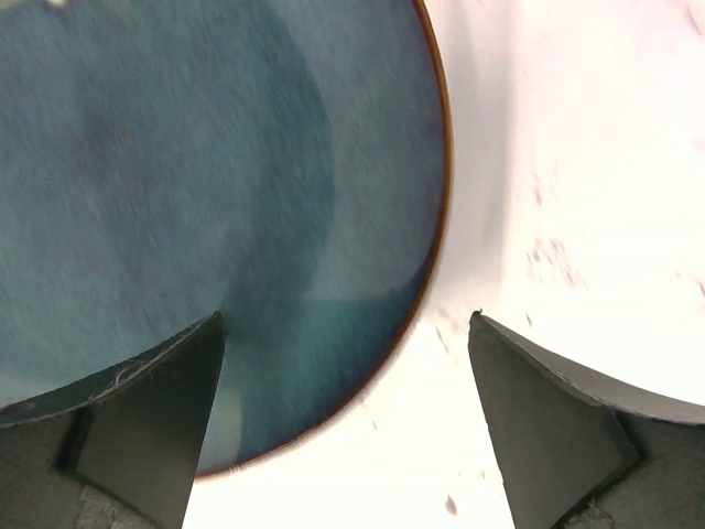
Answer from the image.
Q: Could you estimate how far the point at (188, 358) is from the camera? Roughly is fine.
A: 12 centimeters.
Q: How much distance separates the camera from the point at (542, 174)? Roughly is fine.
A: 16 centimeters.
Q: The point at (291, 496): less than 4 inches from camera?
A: No.
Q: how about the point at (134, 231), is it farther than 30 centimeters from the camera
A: No.
